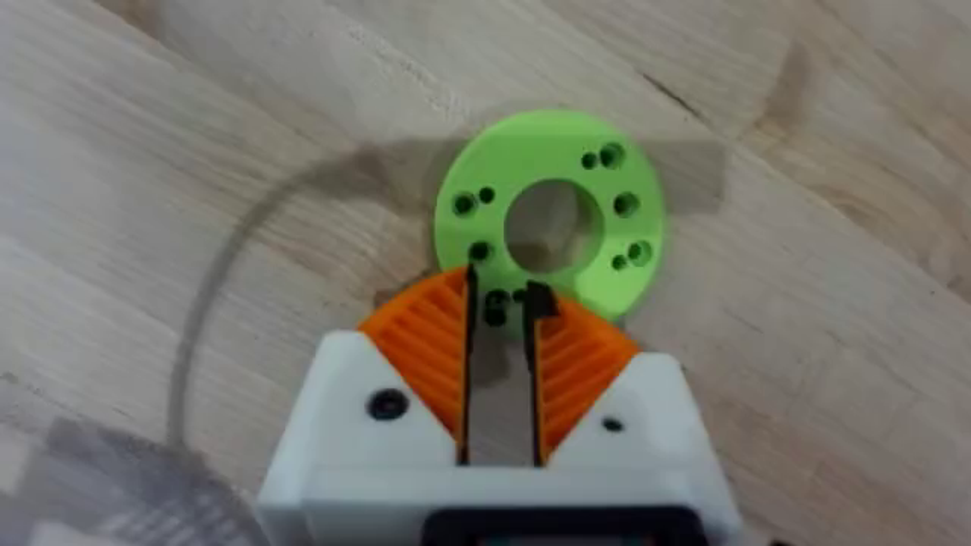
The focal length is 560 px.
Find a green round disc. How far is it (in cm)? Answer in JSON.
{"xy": [548, 144], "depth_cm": 19.9}
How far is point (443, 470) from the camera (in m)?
0.11
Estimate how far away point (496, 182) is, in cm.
20.0
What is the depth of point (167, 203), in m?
0.21
